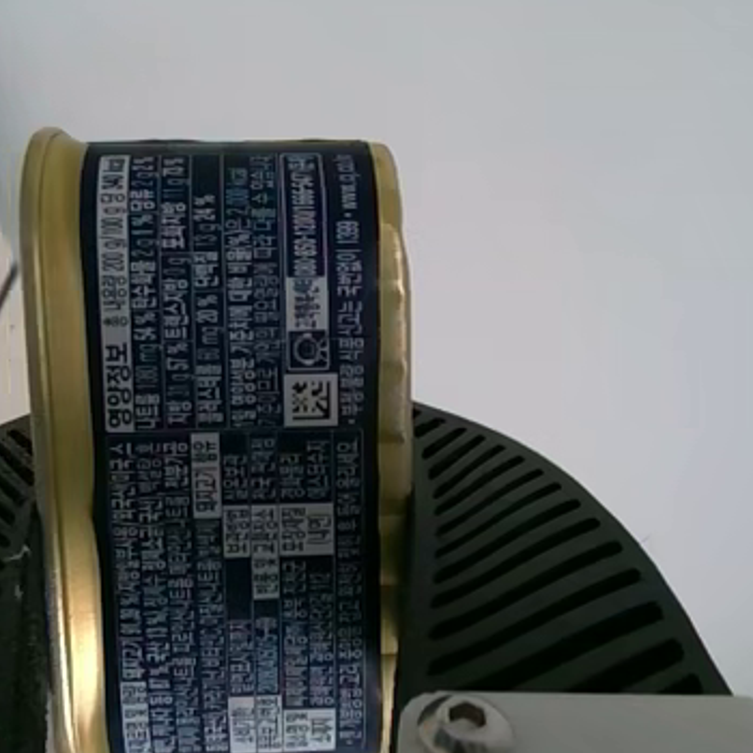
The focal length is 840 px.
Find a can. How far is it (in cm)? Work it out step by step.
Position in the image: (216, 306)
Opposite edges: (36, 462), (410, 437)
Size in pixels = √((410 - 36)² + (462 - 437)²) = 375 px
Real size ≈ 4.6 cm
Depth = focal length · real size / size in pixels = 840 · 4.6 / 375 = 10.3 cm
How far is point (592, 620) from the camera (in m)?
0.085
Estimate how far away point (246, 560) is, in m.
0.106
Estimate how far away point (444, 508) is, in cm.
10.2
